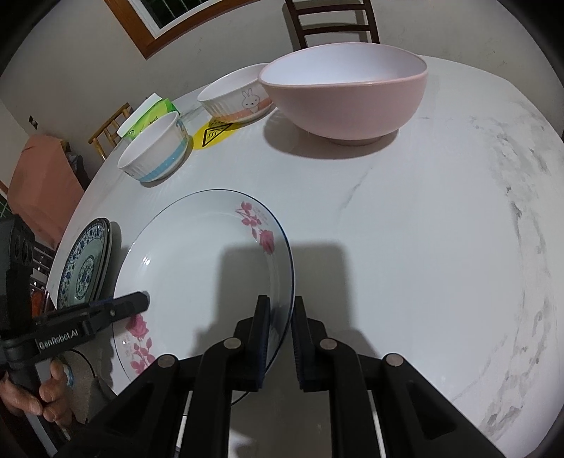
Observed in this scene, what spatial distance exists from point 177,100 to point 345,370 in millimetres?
752

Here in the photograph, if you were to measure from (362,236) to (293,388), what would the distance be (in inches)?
4.27

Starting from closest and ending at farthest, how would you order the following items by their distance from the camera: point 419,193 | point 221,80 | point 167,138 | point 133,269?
point 419,193 → point 133,269 → point 167,138 → point 221,80

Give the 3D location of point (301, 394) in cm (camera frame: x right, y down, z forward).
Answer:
(1.4, 8.7, 10.2)

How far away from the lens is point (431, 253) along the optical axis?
119 millimetres

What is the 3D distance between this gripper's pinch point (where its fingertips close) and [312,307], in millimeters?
21

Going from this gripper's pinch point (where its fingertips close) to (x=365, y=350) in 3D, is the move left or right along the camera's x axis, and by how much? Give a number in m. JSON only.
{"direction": "right", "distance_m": 0.050}

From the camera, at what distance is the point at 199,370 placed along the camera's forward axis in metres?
0.06

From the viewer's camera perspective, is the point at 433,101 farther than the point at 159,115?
No

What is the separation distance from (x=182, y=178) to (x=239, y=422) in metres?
0.27

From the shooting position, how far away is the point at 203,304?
15.2 cm

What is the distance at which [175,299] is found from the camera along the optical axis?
0.533 ft

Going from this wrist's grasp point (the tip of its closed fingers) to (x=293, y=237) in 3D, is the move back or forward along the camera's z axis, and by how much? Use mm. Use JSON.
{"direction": "forward", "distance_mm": 30}

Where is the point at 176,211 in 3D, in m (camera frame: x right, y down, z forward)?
(-0.092, -0.029, 0.180)

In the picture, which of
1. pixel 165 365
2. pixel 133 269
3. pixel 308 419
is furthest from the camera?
pixel 133 269

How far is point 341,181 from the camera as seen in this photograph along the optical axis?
0.553 ft

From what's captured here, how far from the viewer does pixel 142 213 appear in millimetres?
252

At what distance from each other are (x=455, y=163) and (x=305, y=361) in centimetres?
20.5

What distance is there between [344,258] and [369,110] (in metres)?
0.10

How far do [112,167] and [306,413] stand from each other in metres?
0.67

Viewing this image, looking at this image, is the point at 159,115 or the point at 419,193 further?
the point at 159,115

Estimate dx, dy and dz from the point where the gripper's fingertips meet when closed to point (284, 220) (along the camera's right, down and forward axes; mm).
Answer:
(4, -55, 40)

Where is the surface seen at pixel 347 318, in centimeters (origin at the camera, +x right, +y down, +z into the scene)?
(4.2, 4.5, 12.1)

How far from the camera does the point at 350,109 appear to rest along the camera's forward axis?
0.382 feet

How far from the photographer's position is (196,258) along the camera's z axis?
6.88 inches

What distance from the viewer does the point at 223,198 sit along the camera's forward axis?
16.7 cm

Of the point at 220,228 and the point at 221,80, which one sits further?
the point at 221,80
